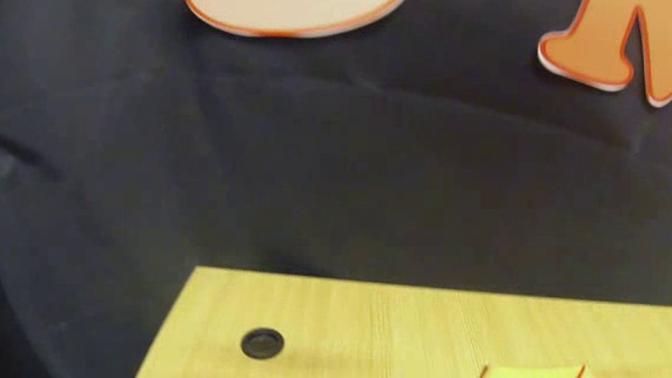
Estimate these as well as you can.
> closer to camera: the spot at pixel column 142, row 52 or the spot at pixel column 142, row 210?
The spot at pixel column 142, row 52, it seems.
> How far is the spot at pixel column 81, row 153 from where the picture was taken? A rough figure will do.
It's roughly 43 cm from the lens.
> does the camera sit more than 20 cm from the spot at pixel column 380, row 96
yes
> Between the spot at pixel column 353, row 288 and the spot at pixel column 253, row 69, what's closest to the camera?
It's the spot at pixel column 253, row 69.
